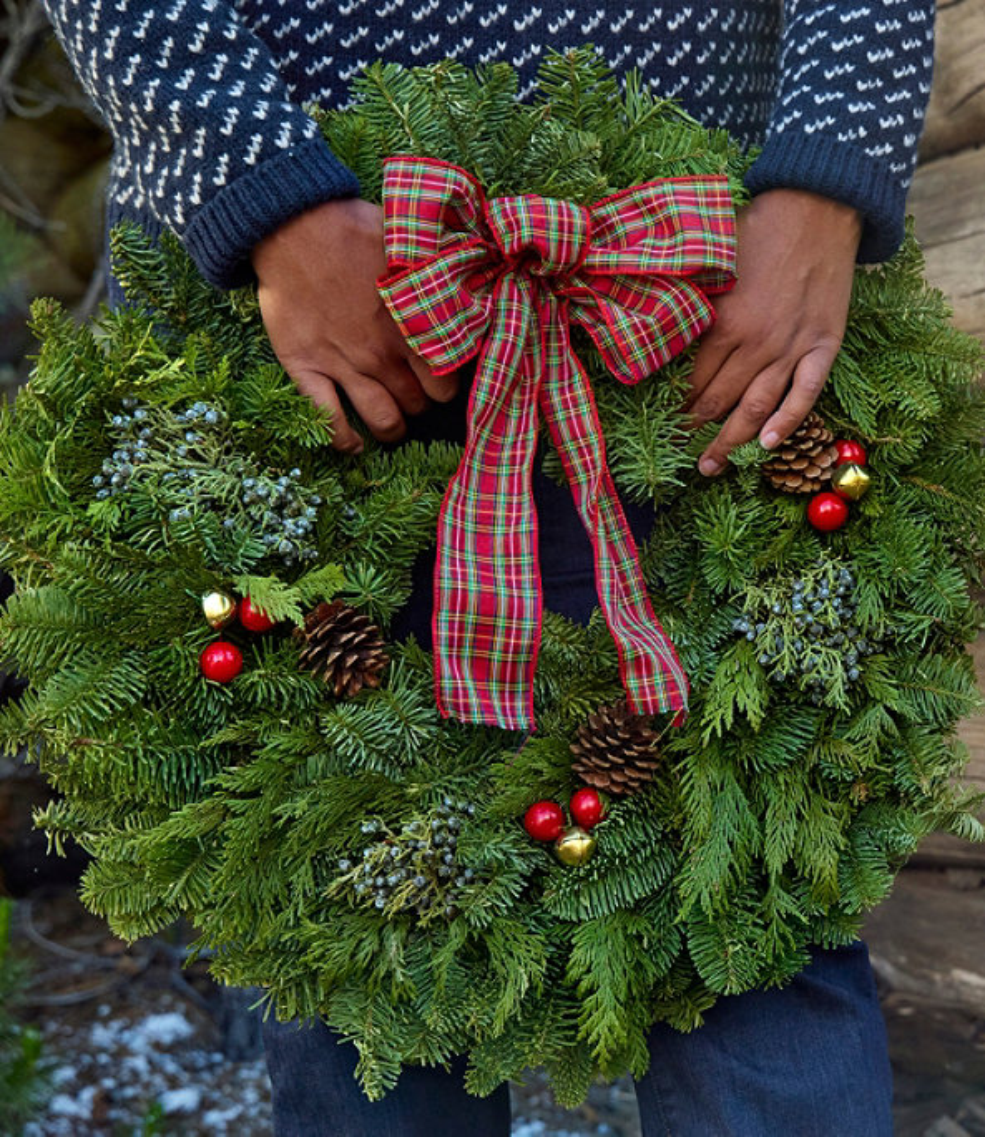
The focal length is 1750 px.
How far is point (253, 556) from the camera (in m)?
1.156
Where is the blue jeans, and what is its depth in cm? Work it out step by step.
Location: (681, 1088)
Opposite edges: (278, 1097), (886, 1053)
Size in pixels = √((886 − 278)² + (1097 − 1053)²) = 610 px
Physical size ≈ 41.4 cm
Depth = focal length × physical size / size in pixels = 1750 × 41.4 / 610 = 118.8 cm
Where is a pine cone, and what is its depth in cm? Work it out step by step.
Location: (341, 648)
Opposite edges: (311, 611), (372, 686)
Size in pixels = √((372 − 311)² + (686 − 611)²) = 97 px
Physical size ≈ 6.4 cm
Depth = focal length × physical size / size in pixels = 1750 × 6.4 / 97 = 115.5 cm
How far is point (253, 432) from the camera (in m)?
1.158
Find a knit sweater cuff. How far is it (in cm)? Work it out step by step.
Location: (263, 209)
Opposite edges: (195, 261), (333, 155)
Size in pixels = √((333 − 195)² + (261 − 155)²) = 174 px
Physical size ≈ 10.8 cm
Depth = focal length × physical size / size in pixels = 1750 × 10.8 / 174 = 108.6 cm
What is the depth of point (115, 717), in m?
1.139
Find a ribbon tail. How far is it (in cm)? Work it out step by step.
Location: (492, 533)
Opposite edges: (479, 719), (512, 274)
Size in pixels = √((512 − 479)² + (719 − 274)²) = 446 px
Physical size ≈ 29.5 cm
Depth = focal length × physical size / size in pixels = 1750 × 29.5 / 446 = 115.8 cm
